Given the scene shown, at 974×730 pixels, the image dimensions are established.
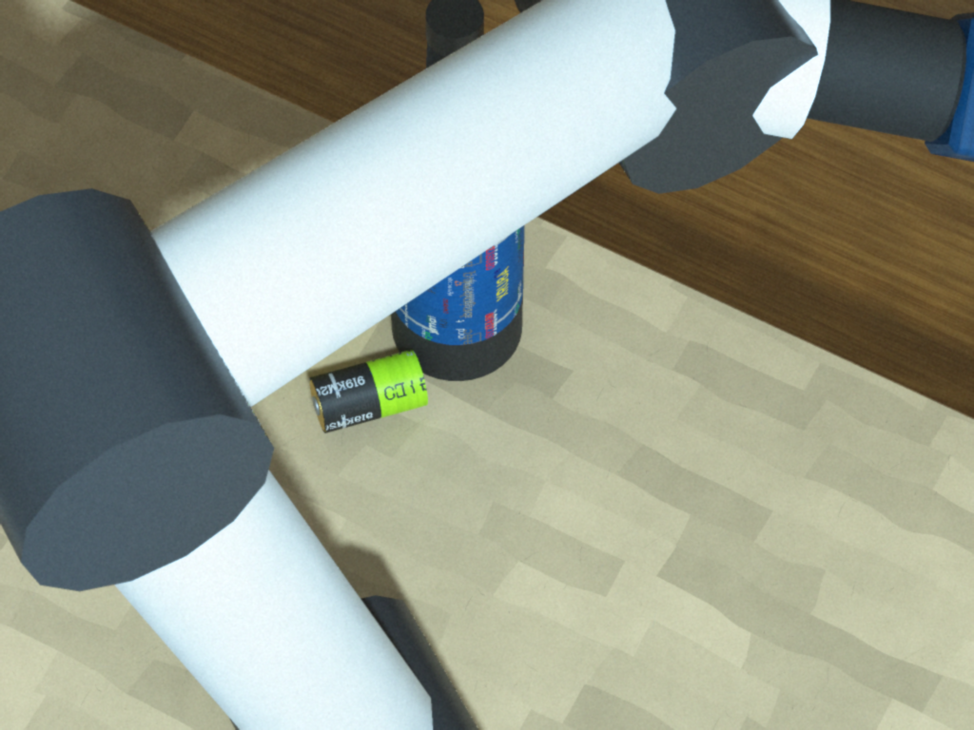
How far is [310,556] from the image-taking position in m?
1.654

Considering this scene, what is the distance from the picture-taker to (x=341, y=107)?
2856 millimetres

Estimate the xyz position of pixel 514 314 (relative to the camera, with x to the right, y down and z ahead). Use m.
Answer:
(0.015, -0.029, 2.153)

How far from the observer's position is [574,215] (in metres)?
2.806

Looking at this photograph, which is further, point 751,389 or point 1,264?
point 751,389

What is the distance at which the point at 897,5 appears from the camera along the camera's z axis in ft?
7.890

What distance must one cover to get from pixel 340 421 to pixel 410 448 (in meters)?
0.045

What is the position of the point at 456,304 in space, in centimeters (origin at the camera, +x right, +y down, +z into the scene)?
(-1.7, -3.4, 210.9)

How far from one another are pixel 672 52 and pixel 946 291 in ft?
2.995

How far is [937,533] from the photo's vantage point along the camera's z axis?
2129 millimetres

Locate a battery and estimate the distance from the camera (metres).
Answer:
(368, 391), 2.141 metres

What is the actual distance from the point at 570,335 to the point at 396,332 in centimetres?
10.2

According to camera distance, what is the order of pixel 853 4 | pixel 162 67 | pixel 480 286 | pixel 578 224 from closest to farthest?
pixel 853 4
pixel 480 286
pixel 162 67
pixel 578 224

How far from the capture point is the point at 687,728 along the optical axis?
2.066 metres

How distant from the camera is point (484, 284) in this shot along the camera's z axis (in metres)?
2.098

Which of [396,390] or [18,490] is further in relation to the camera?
[396,390]

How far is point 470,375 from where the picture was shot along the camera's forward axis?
2.176 metres

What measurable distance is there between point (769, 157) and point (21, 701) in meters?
0.774
